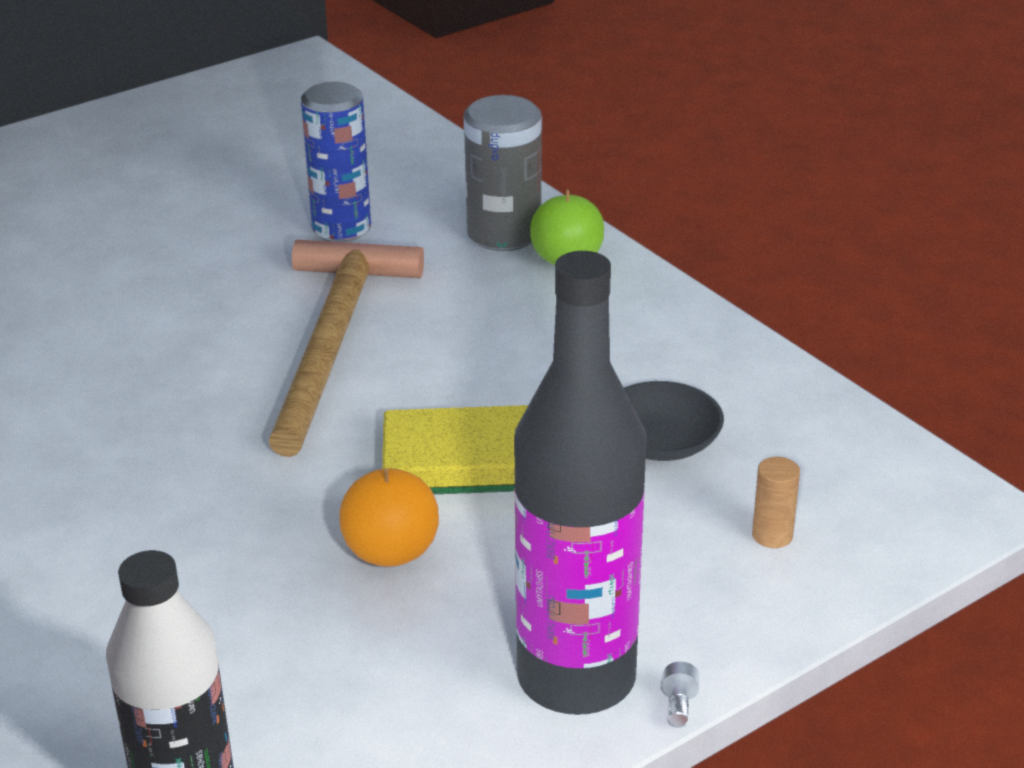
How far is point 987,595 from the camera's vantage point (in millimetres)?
2345

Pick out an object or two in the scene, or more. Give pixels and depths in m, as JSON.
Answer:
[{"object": "cylinder", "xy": [775, 502], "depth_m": 1.179}]

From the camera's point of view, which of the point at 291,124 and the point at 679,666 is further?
the point at 291,124

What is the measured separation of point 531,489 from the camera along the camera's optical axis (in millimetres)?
991

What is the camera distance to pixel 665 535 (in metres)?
1.216

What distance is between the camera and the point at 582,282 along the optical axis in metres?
0.923

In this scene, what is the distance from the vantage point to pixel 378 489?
1.162 metres

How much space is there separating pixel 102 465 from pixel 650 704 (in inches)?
18.08

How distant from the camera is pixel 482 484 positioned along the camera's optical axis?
125.1cm

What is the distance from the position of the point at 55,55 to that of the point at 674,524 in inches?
34.44

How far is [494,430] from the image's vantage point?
4.186 ft

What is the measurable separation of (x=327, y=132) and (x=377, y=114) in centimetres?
27.9

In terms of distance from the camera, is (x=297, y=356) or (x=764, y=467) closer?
(x=764, y=467)

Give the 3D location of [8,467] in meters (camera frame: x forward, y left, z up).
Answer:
(1.286, 0.371, -0.062)

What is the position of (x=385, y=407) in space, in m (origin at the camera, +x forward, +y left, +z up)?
(1.343, 0.097, -0.018)

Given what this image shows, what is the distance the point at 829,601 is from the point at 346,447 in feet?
1.234

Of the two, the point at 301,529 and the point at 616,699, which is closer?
the point at 616,699

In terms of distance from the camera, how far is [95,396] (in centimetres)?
135.9
